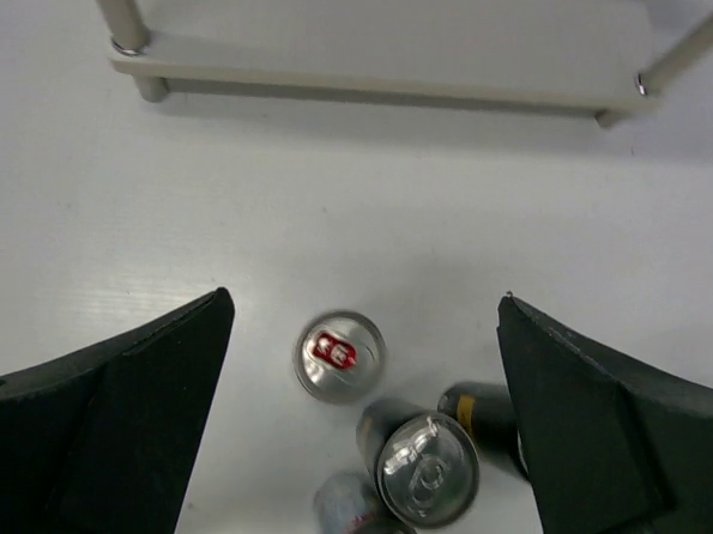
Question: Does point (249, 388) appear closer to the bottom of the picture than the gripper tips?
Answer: yes

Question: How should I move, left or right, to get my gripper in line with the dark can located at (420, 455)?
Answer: right

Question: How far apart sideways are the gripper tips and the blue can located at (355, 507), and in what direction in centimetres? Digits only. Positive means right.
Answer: -0.9

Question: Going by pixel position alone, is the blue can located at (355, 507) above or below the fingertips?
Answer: below

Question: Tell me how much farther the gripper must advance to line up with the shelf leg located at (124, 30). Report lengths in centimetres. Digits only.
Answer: 25.1

